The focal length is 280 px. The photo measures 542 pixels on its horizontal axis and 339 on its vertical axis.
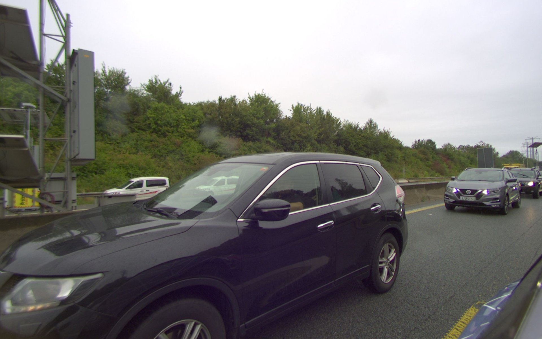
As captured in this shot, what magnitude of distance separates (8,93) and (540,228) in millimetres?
38092

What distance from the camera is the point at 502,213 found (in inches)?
371

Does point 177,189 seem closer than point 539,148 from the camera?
Yes

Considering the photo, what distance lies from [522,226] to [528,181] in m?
10.6

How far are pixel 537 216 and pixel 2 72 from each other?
47.9 ft

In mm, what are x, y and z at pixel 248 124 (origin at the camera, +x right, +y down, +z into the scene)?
(-2698, -5730, 39610)

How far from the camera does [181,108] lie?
37.8 m

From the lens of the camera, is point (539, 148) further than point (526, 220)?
Yes

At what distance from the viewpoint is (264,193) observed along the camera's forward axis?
12.1 feet

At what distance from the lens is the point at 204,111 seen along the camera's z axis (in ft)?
128

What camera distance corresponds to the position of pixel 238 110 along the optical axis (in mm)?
39004

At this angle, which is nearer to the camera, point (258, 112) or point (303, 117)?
point (258, 112)

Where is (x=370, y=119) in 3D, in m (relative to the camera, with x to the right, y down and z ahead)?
(23.25, -10.09, 62.95)

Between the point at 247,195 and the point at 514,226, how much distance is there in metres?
7.50

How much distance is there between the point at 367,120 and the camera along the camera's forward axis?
208 feet

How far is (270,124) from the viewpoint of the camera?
143 feet

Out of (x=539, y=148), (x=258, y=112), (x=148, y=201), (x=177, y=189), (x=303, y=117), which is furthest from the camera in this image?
(x=539, y=148)

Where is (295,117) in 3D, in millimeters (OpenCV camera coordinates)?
(4734, -8072, 47875)

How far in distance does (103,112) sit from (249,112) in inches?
745

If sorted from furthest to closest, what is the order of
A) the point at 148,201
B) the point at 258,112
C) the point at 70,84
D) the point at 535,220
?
the point at 258,112
the point at 535,220
the point at 70,84
the point at 148,201

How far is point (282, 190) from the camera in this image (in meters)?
2.99

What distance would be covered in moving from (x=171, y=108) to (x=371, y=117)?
44752 mm

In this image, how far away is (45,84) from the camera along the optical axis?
5.41 metres
